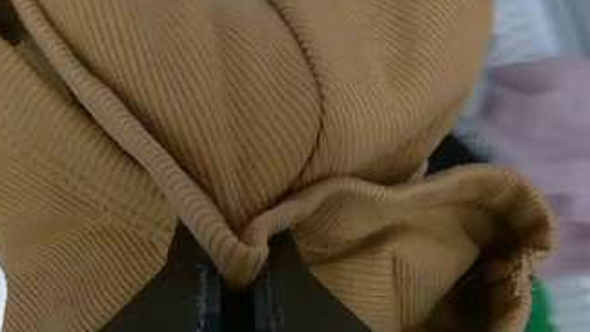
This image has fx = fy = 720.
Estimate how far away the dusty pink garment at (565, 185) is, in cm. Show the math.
Real size ≈ 13.6 cm
Opposite edges: (550, 58), (576, 270)
Size in pixels = √((576 - 550)² + (270 - 58)²) = 214 px
Depth = focal length × real size / size in pixels = 720 × 13.6 / 214 = 45.8 cm
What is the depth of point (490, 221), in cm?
16.1
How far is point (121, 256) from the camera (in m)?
0.132
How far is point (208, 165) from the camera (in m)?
0.122
